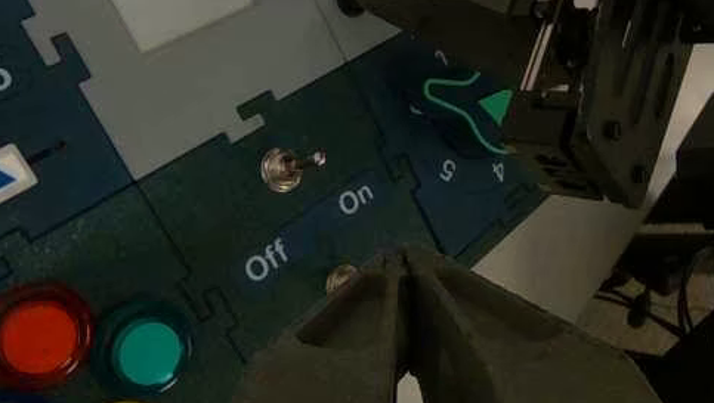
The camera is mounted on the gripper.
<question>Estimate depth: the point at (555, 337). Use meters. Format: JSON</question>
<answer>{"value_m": 0.090}</answer>
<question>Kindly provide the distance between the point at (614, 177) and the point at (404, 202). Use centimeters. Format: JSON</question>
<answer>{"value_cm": 13.0}</answer>
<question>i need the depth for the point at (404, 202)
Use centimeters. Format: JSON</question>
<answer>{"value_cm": 27.8}</answer>
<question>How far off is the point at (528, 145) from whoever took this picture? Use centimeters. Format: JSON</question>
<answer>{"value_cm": 15.8}</answer>
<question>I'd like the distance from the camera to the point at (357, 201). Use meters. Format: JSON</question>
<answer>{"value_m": 0.265}</answer>
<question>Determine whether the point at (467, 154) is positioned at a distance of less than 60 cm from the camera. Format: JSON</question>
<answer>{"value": true}</answer>
